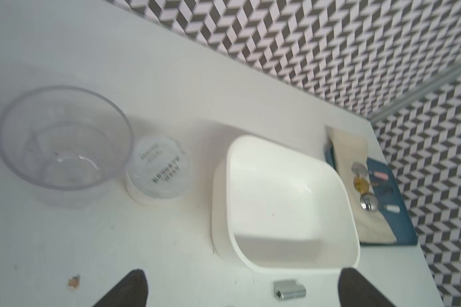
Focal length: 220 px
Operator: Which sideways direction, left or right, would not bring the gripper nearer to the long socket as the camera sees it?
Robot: left
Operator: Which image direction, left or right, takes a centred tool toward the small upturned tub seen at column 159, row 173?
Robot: left
